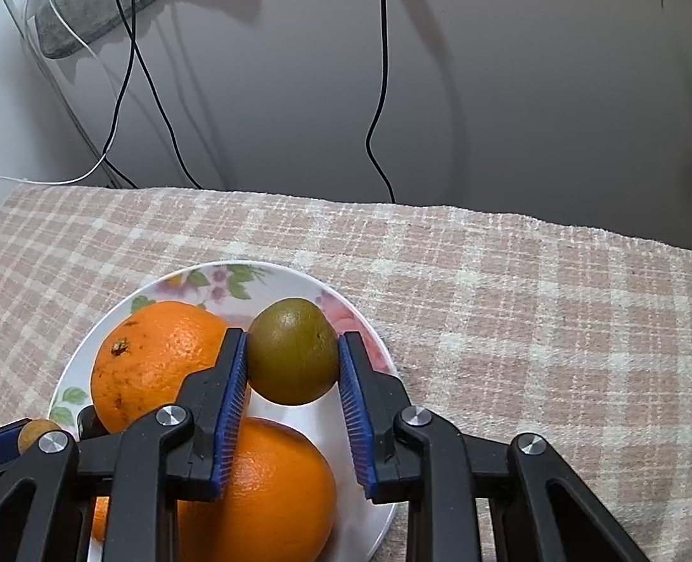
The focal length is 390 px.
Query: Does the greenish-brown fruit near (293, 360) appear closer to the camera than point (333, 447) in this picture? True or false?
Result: True
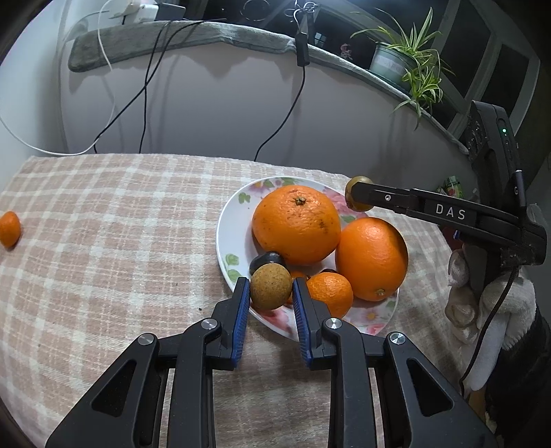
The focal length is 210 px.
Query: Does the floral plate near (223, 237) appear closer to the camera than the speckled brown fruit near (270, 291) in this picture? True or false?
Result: False
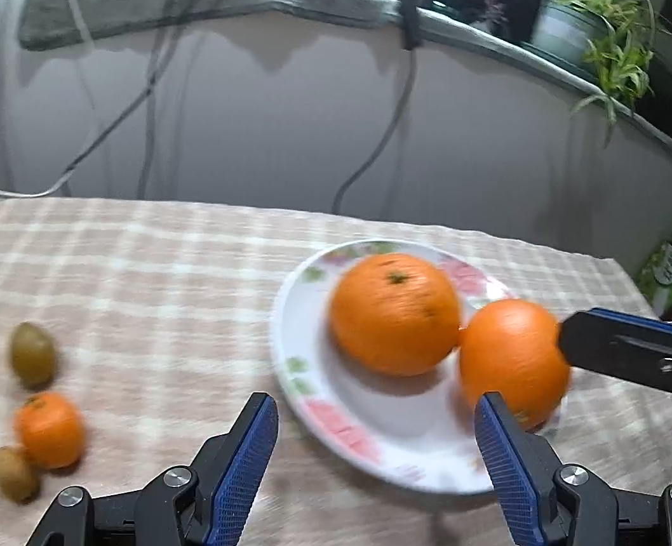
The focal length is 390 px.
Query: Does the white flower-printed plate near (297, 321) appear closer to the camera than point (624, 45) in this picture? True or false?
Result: True
